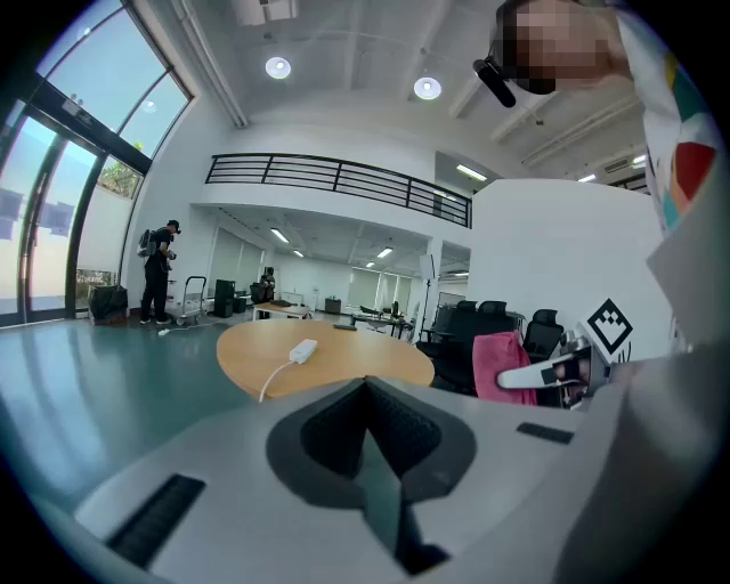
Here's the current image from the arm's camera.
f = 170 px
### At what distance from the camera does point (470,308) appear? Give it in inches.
Somewhere near 85.3 in.

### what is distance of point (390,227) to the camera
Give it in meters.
About 3.266 m from the camera.

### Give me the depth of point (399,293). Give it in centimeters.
Somewhere near 582.1 cm.

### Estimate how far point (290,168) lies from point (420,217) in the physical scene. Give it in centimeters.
Somewhere around 286.3 cm.

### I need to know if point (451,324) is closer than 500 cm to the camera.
Yes

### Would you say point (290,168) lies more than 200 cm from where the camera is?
Yes

